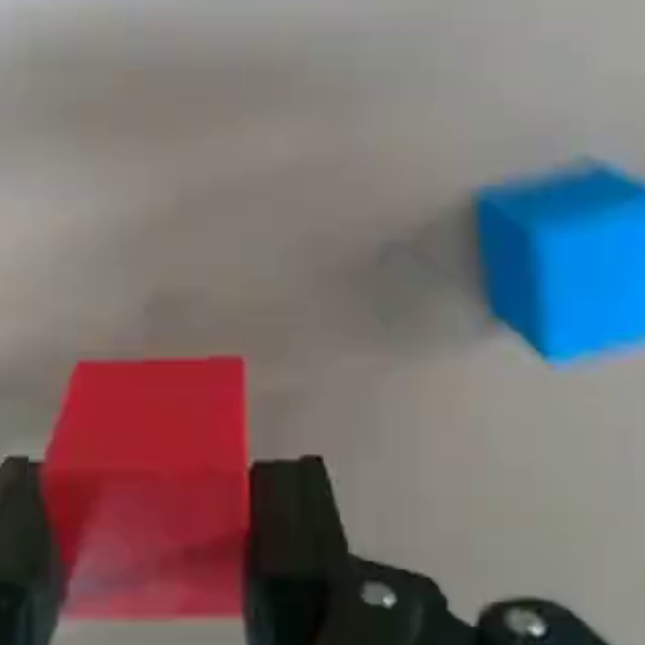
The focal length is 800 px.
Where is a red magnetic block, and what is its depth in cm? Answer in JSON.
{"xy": [150, 478], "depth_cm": 11.8}
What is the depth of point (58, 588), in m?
0.120
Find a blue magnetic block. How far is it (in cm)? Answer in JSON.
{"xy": [580, 259], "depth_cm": 18.1}
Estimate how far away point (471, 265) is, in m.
0.216
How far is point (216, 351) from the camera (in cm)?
21.6
